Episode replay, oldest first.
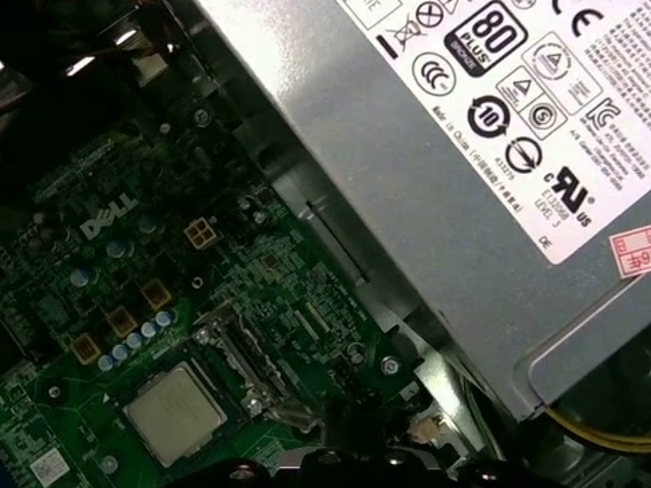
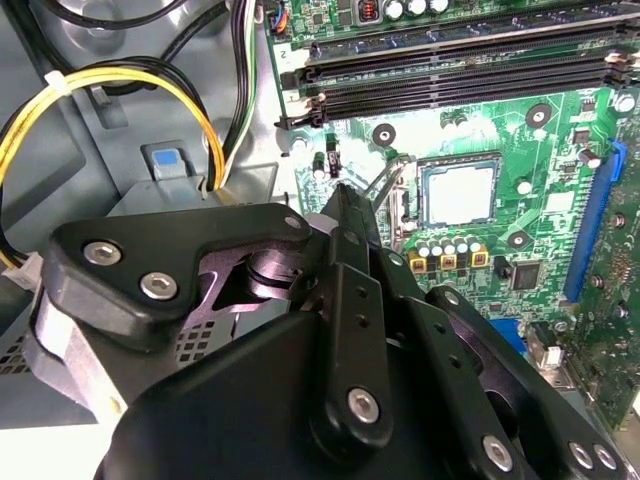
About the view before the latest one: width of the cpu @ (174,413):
1.3 inches
